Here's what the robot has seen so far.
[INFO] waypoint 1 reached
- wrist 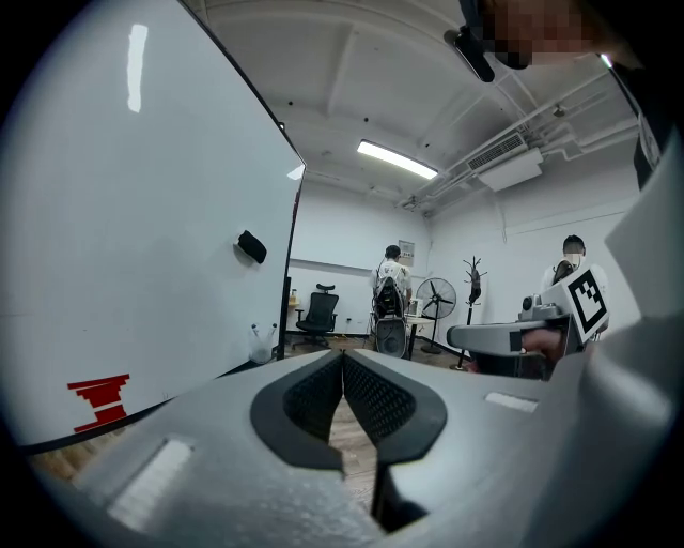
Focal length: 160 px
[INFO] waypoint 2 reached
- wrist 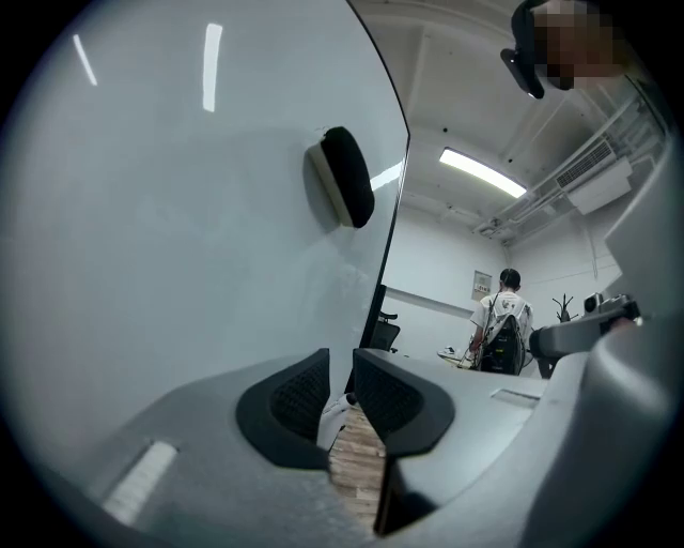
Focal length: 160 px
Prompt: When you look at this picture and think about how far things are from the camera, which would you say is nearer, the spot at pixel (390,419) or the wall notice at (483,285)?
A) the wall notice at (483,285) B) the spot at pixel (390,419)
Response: B

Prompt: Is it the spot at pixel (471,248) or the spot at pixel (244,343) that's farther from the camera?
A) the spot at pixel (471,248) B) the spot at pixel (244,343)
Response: A

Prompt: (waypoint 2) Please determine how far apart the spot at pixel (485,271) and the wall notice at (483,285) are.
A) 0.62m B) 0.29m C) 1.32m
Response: B

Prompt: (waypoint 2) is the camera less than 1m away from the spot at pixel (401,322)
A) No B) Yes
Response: A

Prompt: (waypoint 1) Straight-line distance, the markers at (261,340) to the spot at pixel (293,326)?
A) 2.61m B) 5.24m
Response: A

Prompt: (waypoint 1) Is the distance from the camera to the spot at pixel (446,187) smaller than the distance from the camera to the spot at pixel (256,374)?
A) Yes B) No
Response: B

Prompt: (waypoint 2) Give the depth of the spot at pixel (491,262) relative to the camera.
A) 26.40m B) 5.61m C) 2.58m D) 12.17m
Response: C

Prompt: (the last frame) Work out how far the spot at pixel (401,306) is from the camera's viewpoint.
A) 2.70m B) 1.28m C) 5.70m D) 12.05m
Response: A

